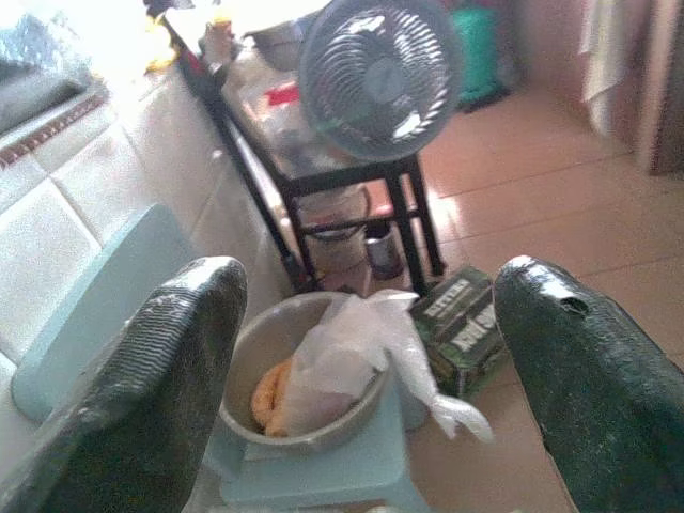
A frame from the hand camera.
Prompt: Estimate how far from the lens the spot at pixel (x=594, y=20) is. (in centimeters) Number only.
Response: 138.1

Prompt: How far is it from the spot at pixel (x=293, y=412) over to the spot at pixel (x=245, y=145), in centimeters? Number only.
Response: 70.4

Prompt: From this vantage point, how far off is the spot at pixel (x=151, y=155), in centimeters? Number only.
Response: 75.5

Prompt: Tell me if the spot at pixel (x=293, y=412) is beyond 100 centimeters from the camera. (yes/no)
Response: No.

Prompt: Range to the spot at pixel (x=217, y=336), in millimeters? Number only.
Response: 81

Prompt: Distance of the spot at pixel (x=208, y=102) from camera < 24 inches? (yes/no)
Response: No.

